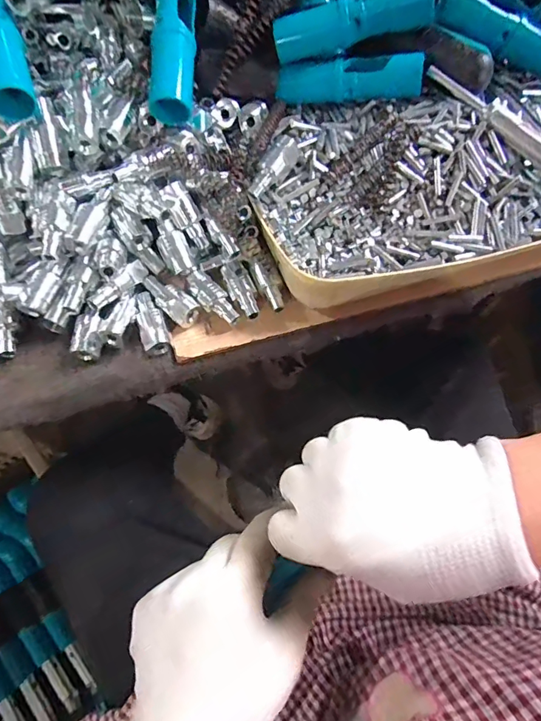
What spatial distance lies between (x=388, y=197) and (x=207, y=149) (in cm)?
14.7

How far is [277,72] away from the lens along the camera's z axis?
0.375 m

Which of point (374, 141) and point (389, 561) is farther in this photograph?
point (374, 141)

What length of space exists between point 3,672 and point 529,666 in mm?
752

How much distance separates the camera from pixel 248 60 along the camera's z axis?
372 mm

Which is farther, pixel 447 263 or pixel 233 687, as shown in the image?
pixel 447 263

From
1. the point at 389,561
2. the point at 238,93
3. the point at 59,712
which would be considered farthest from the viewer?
the point at 59,712

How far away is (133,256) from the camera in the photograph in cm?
36.1

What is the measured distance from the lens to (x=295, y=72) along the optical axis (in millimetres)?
373

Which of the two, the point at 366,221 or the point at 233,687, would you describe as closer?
the point at 233,687

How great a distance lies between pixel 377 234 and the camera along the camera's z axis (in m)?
0.336

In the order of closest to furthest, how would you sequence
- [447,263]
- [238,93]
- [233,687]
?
[233,687], [447,263], [238,93]

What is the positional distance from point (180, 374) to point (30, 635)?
23.03 inches

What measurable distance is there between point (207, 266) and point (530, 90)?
32.3cm

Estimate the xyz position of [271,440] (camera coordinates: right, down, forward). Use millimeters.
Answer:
(4, 170, 931)

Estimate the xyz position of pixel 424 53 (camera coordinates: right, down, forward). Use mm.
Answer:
(125, -249, 359)

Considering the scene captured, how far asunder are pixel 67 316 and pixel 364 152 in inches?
10.53

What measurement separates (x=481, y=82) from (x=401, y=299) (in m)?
0.181

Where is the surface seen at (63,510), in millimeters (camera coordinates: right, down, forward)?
(-221, 161, 475)

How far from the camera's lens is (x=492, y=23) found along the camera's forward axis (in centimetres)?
36.3

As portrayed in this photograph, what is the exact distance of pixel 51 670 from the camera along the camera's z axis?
653 millimetres

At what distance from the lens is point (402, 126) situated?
34.7cm

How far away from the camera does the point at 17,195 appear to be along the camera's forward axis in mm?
341
